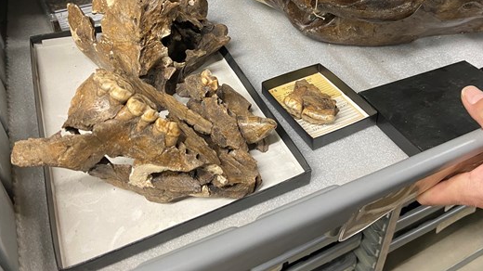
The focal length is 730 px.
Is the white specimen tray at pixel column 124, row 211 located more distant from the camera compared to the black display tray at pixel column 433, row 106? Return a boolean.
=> false
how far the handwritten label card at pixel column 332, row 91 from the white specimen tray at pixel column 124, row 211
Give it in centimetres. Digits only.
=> 23.6
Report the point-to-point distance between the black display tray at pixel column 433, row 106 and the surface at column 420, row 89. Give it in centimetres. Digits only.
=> 2.6
